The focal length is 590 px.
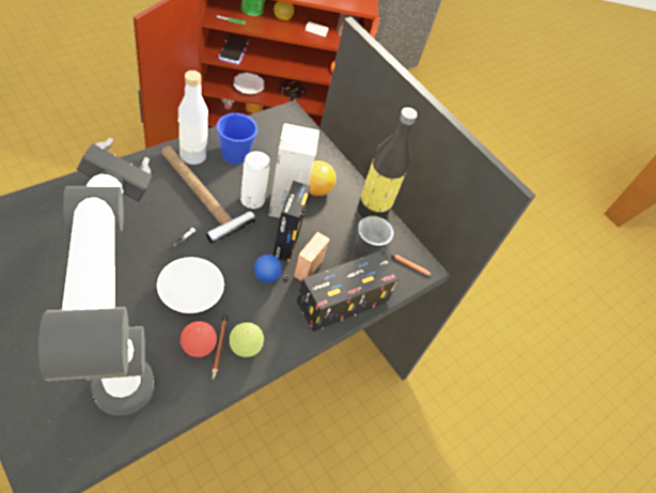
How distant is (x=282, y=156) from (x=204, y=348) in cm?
40.2

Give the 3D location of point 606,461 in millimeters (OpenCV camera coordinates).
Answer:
(912, 704, 1917)

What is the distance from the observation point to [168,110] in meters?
2.043

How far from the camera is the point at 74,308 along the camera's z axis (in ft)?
2.242

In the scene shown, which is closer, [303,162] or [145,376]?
[145,376]

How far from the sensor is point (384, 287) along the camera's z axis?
3.837 feet

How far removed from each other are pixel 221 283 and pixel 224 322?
0.078 metres

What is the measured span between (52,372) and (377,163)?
31.19 inches

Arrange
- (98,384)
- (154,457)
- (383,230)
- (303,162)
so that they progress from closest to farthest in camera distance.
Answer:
1. (98,384)
2. (303,162)
3. (383,230)
4. (154,457)

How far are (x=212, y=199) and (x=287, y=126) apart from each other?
0.796 ft

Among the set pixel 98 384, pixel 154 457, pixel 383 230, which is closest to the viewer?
pixel 98 384

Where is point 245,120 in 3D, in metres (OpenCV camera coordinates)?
(-0.194, -0.296, 1.383)

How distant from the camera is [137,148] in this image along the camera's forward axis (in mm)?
2344

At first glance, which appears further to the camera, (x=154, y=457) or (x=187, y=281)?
(x=154, y=457)

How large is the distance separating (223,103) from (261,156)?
1.208 m

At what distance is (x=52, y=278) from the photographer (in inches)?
44.95

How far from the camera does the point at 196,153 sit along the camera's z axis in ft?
4.434

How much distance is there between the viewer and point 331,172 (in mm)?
1350

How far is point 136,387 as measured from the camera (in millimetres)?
1005

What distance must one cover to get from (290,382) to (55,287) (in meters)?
0.923

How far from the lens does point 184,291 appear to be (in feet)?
3.846

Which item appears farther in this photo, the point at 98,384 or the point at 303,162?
the point at 303,162

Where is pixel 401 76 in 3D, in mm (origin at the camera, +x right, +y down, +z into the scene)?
(173, -400, 1384)
